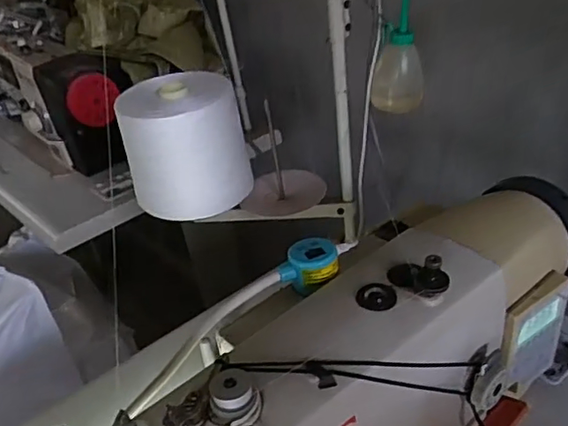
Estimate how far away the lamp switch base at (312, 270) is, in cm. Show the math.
Edges: (278, 267), (339, 267)
Physical size ≈ 5.0 cm
Size in pixels = 339 − 278 = 61 px
Focal length ≈ 560 px
Distance = focal length × physical size / size in pixels = 560 × 5.0 / 61 = 45.9 cm
